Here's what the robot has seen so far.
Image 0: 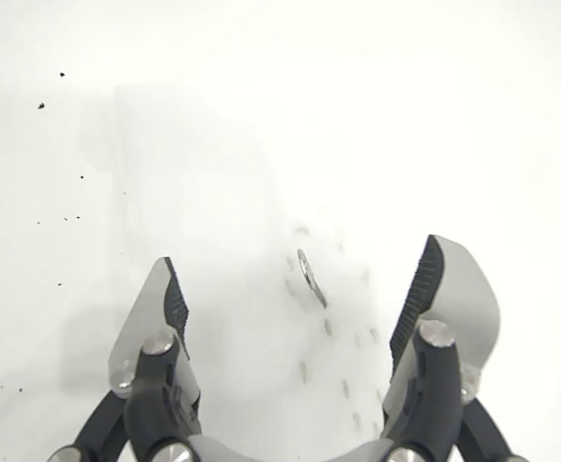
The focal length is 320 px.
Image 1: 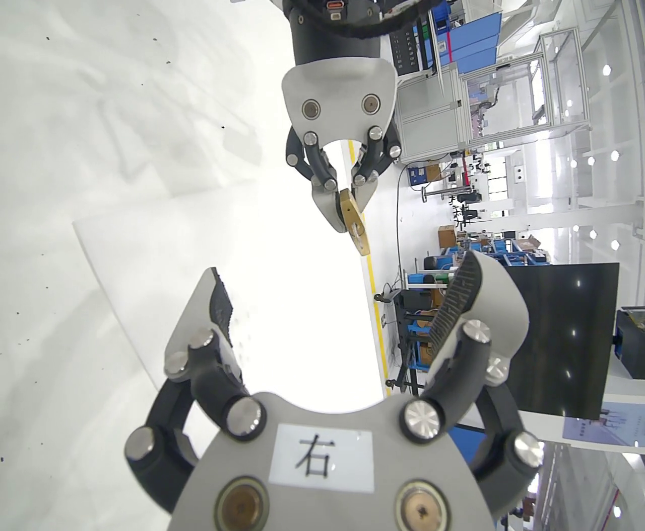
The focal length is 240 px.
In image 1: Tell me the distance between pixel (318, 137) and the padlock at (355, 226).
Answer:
Somewhere around 2.7 inches.
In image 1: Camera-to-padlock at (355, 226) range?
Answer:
7.1 inches, roughly.
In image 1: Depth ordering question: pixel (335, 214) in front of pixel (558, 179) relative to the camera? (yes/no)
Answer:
Yes.
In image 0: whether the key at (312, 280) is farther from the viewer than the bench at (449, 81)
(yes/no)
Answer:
No.
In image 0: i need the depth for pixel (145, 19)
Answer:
Around 7.2 inches.
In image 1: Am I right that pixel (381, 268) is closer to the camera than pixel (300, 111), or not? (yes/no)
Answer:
No.
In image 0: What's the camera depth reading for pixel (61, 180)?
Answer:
Pixel (61, 180) sits about 6.0 inches away.
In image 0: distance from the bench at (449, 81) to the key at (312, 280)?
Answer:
That's roughly 6.2 inches.
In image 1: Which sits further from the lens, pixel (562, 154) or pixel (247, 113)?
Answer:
pixel (562, 154)
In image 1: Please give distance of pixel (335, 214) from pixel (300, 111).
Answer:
2.8 inches or so.
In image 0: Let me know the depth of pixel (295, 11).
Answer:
About 7.9 inches from the camera.
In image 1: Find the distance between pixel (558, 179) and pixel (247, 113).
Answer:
roughly 269.9 inches
